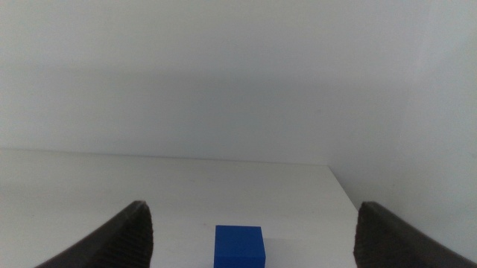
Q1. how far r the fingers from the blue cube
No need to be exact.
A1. Around 0.24 m to the blue cube.

